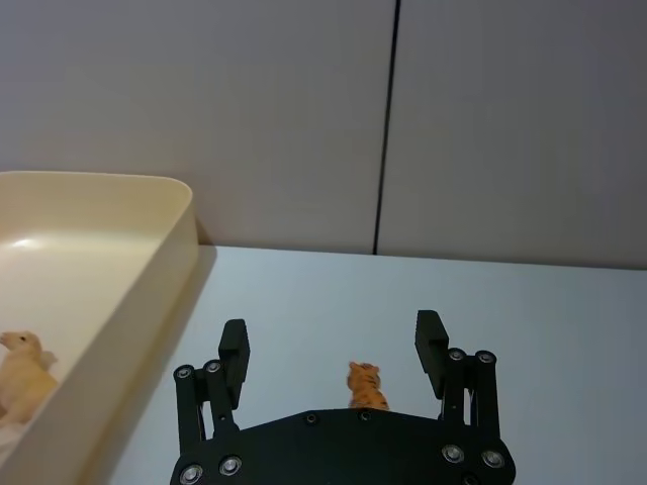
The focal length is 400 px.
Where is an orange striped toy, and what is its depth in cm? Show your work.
Pixel: (363, 384)
Opposite edges: (348, 385), (380, 385)
Apparent size = 380 - 348 = 32 px
True size ≈ 2.1 cm
Distance = focal length × true size / apparent size = 400 × 2.1 / 32 = 26.2 cm
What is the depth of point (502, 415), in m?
0.296
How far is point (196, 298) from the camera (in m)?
0.379
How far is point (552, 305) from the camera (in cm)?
38.7
